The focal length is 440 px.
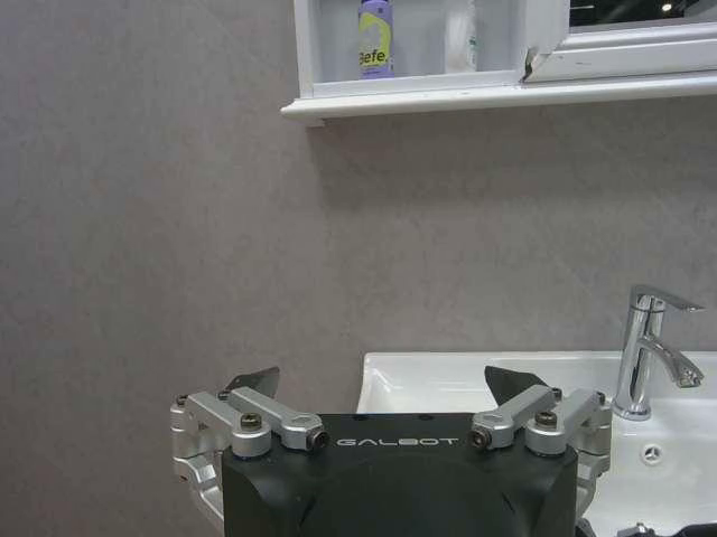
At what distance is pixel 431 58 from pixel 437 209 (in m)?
0.215

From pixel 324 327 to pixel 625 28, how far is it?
0.572 m

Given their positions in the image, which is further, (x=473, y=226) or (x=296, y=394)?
(x=296, y=394)

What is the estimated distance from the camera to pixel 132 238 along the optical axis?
742 mm

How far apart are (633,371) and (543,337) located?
0.130 meters

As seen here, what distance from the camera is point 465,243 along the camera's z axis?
67.9cm

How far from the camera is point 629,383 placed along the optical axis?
62.0 centimetres

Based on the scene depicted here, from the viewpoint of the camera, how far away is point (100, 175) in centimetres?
72.3

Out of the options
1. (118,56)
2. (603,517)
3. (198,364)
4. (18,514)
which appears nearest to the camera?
(603,517)

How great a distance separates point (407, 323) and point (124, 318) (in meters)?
0.495

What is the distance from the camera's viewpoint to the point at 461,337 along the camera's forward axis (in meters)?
0.714

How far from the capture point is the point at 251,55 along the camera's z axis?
656 mm

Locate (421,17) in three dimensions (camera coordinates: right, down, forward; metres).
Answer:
(0.088, -0.362, 0.618)

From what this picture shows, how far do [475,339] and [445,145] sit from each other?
307mm

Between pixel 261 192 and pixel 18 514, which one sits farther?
pixel 18 514

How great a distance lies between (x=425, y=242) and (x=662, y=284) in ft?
1.192

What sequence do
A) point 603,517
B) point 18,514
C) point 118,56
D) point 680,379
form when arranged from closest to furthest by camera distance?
1. point 680,379
2. point 603,517
3. point 118,56
4. point 18,514

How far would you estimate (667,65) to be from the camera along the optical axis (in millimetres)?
496

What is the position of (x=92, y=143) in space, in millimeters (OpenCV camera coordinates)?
(-434, -212, 713)

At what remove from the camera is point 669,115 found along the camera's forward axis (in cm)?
60.8

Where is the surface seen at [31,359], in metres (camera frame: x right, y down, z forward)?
(-0.611, 0.160, 0.818)

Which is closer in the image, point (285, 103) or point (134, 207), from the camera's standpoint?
point (285, 103)

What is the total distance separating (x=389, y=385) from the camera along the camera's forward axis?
0.693 meters
